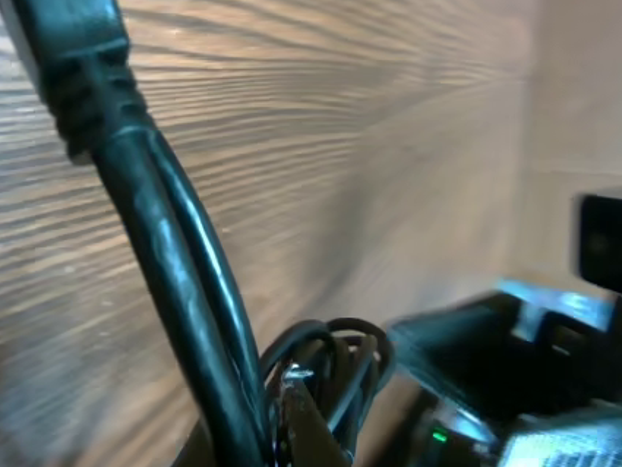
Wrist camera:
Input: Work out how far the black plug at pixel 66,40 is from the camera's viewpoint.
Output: ~4.8 cm
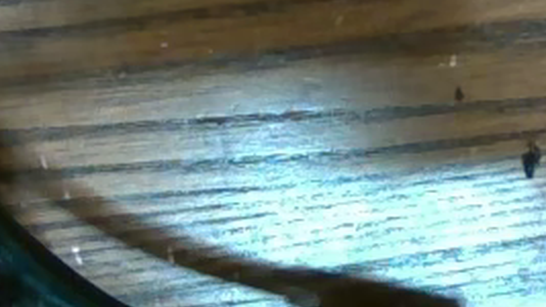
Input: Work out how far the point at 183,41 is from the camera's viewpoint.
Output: ~8.5 cm
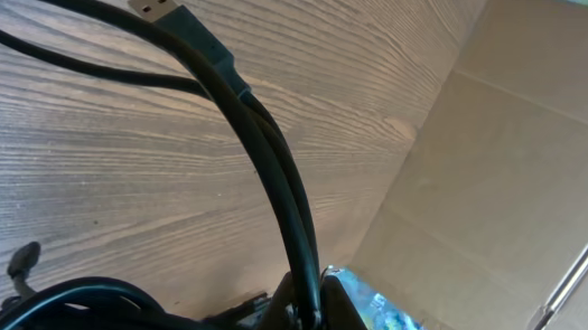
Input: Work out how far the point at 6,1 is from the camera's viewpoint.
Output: ~20.8 cm
